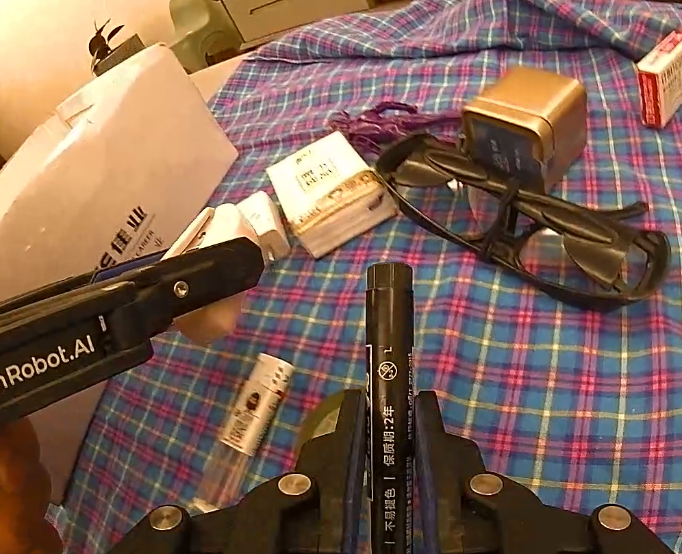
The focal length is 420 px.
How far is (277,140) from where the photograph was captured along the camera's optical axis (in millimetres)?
321

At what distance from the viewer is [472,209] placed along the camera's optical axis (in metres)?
0.203

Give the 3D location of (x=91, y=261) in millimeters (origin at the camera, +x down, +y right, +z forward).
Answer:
(-11, -156, 229)

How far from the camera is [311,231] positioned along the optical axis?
21.6 cm

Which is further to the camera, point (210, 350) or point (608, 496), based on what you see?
point (210, 350)

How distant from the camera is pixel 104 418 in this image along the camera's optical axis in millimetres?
225

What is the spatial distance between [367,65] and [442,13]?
0.101 meters

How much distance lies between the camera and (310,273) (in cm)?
22.6

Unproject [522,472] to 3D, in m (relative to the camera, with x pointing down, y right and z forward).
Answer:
(0.069, 0.062, 0.127)

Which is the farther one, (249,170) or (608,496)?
(249,170)

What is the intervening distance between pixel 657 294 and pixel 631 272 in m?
0.019

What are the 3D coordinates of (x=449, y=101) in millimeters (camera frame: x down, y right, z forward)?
(-124, 74, 272)

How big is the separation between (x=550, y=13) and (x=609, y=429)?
11.49 inches

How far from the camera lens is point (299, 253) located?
0.239 meters

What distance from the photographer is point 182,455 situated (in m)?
0.190

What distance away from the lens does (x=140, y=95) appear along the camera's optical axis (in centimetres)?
24.3

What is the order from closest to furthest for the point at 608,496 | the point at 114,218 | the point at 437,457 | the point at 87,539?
the point at 437,457 → the point at 608,496 → the point at 87,539 → the point at 114,218

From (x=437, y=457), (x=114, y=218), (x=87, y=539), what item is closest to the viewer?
(x=437, y=457)

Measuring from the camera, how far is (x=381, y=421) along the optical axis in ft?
0.332

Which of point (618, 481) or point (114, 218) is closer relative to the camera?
point (618, 481)

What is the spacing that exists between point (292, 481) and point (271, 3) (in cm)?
173.7

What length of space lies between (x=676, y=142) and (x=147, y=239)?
13.32 inches
